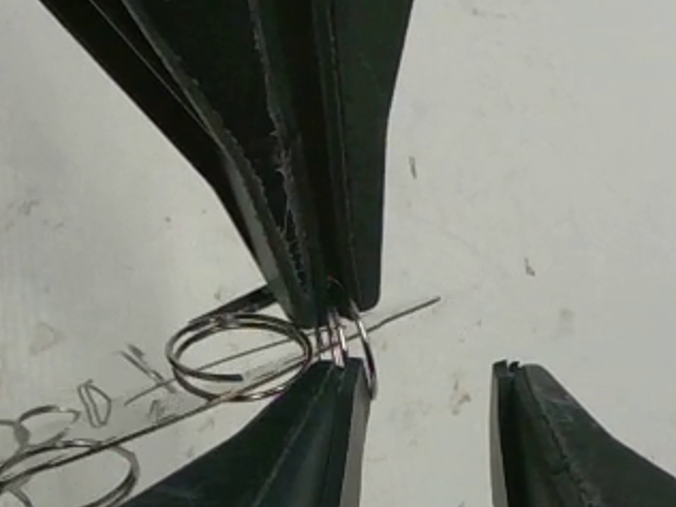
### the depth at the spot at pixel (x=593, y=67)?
612 mm.

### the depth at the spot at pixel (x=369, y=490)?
432 mm.

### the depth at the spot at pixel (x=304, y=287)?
146 mm.

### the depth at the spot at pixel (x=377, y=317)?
462 mm.

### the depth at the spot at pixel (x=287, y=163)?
130 mm.

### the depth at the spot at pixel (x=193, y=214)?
422 mm.

